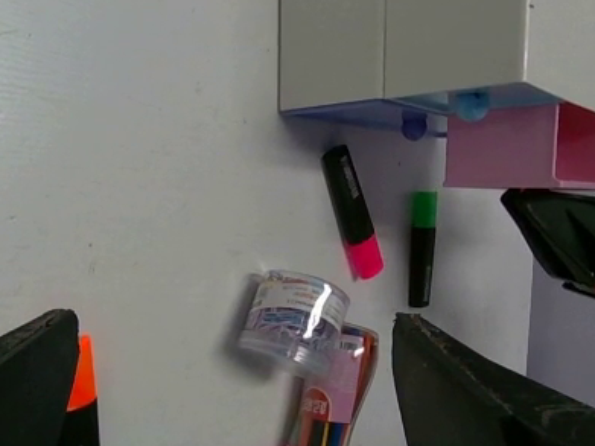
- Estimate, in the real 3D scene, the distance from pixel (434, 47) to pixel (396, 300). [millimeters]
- 254 mm.
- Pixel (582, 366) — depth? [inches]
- 31.8 in.
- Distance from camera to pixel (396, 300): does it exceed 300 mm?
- Yes.
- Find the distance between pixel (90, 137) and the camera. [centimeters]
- 29.8 cm.
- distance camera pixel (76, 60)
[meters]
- 0.291 m.
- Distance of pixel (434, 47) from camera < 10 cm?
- No.
